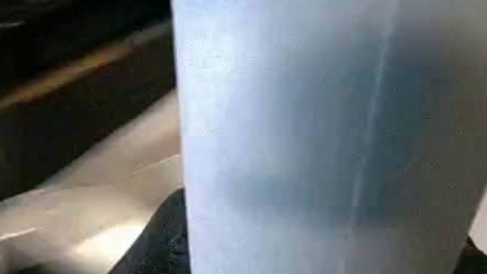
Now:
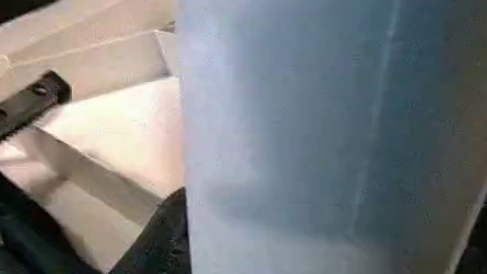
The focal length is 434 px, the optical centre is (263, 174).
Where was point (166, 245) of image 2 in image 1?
on the gripper
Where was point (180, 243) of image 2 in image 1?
on the gripper
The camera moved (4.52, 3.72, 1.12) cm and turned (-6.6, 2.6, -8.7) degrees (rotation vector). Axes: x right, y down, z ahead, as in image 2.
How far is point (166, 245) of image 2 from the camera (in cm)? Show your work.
Same point in image 1: it moves with the camera, so can't triangulate
Estimated depth ≈ 7.5 cm
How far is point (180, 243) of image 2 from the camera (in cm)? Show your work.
Same point in image 1: it moves with the camera, so can't triangulate
Estimated depth ≈ 7.5 cm
